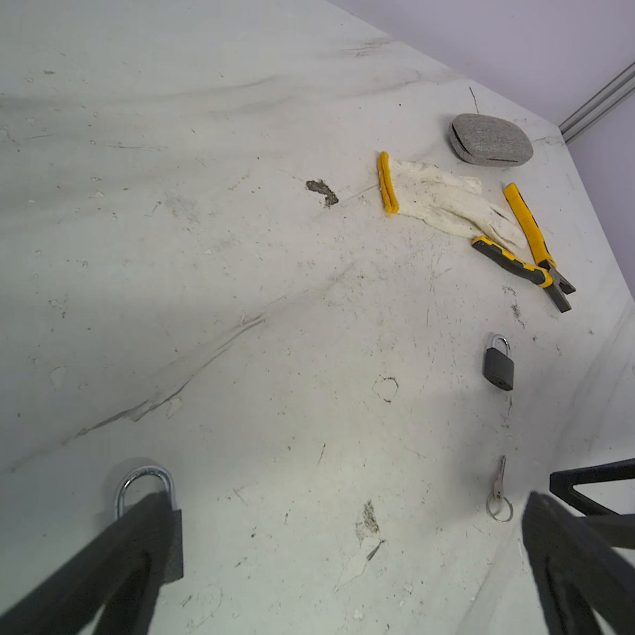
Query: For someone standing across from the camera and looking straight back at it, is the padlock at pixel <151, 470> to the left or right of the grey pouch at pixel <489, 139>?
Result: Right.
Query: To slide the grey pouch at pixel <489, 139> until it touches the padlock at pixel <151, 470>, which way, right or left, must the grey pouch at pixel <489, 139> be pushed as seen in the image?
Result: Left.
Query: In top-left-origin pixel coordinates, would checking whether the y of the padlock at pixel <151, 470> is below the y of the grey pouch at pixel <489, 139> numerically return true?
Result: No.
